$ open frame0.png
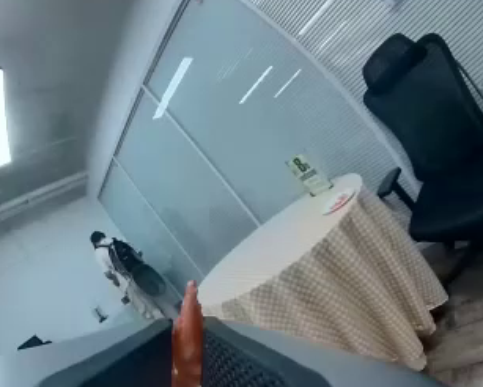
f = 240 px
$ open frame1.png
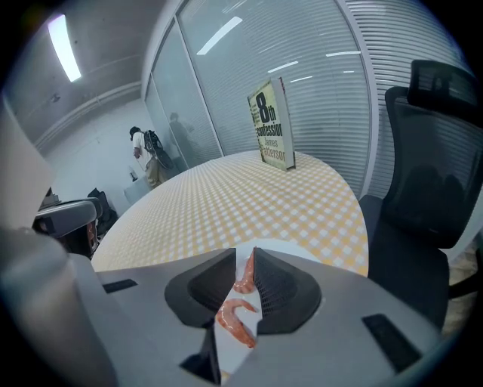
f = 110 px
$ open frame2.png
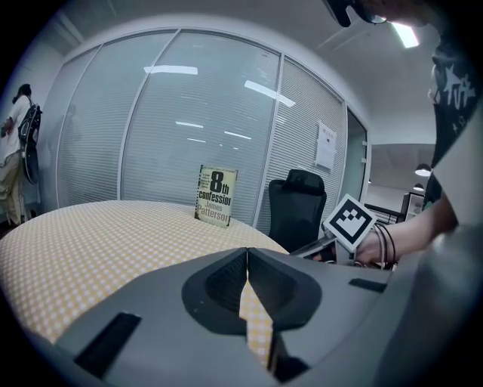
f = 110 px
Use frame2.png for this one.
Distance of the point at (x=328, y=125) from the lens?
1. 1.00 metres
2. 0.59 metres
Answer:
1. 1.00 metres
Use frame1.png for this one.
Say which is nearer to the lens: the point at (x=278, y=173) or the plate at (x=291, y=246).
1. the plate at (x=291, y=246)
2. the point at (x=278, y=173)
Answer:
1. the plate at (x=291, y=246)
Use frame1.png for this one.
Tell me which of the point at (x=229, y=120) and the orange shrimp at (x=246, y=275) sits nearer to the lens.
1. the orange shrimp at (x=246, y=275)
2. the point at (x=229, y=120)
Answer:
1. the orange shrimp at (x=246, y=275)
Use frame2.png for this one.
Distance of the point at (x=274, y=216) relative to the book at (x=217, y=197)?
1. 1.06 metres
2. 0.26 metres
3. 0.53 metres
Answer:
3. 0.53 metres
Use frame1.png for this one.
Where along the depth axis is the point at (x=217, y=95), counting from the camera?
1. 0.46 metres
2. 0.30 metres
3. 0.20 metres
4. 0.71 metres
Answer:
4. 0.71 metres
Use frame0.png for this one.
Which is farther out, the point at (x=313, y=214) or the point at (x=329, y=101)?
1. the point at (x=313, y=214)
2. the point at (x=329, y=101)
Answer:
2. the point at (x=329, y=101)
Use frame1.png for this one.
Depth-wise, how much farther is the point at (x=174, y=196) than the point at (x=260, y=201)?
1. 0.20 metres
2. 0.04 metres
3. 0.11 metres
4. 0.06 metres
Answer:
1. 0.20 metres
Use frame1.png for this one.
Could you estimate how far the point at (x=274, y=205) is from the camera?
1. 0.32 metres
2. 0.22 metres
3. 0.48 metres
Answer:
2. 0.22 metres
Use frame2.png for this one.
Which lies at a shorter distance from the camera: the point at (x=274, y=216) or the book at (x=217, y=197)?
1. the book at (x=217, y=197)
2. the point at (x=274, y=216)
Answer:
1. the book at (x=217, y=197)
